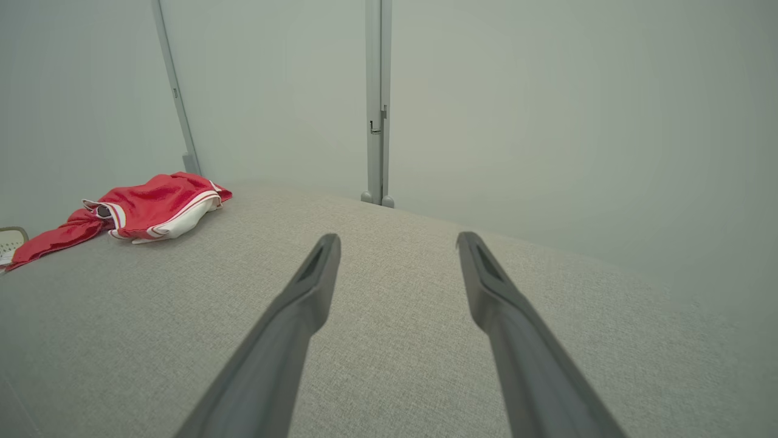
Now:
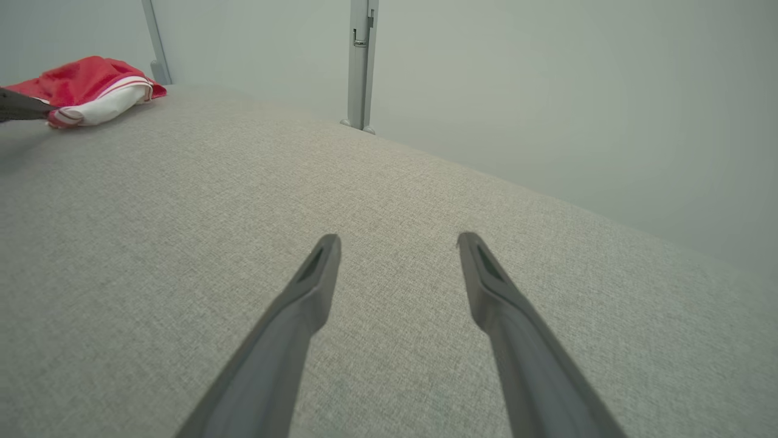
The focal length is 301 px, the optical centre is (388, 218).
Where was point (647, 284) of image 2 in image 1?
[651, 320]
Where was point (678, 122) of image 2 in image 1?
[654, 175]
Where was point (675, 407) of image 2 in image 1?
[683, 409]
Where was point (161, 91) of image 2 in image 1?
[227, 195]
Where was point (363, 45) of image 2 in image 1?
[379, 132]
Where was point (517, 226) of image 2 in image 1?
[544, 284]
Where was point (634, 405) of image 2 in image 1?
[654, 410]
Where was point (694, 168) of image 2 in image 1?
[675, 210]
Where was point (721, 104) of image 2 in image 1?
[685, 158]
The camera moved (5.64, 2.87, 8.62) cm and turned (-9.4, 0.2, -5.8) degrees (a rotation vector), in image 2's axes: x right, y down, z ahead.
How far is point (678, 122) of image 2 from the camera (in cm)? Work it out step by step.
Match in image 1: (654, 175)
Lens distortion: too large to triangulate
Depth by eye: about 44.3 cm
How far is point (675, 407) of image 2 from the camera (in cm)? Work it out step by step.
Match in image 1: (683, 409)
Lens distortion: too large to triangulate
Depth by eye: about 14.8 cm
